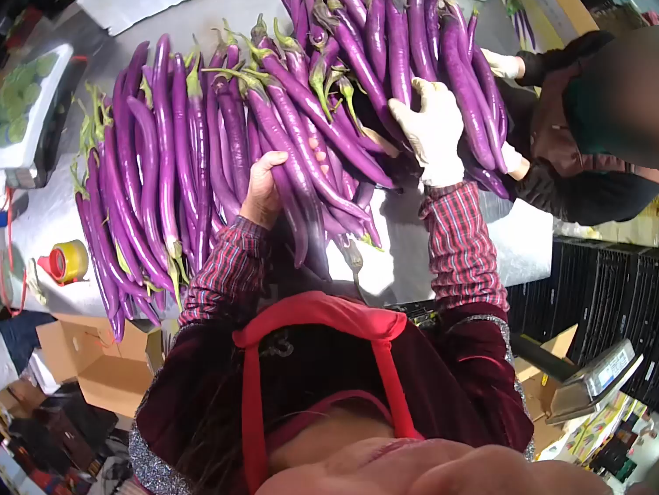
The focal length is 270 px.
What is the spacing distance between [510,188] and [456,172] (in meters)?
0.38

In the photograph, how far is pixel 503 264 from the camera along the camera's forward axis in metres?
0.62

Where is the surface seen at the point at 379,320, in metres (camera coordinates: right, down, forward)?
(0.058, 0.086, 0.305)

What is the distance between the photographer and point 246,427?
170 millimetres

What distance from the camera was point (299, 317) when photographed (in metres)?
0.28

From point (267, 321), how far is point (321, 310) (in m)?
0.06

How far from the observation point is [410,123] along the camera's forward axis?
33.2 centimetres

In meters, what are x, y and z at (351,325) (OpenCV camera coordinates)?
(0.023, 0.083, 0.278)

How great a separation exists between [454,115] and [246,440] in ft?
1.48

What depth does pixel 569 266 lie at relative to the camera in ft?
3.14

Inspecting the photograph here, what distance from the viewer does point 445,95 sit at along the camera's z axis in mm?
320

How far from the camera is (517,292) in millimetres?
1405

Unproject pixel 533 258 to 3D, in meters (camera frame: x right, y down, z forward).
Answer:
(0.594, 0.030, 0.621)

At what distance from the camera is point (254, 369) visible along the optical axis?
22.4 cm

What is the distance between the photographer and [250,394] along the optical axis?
0.20 metres

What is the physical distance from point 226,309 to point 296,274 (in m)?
0.23

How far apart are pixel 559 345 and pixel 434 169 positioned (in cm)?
76.8
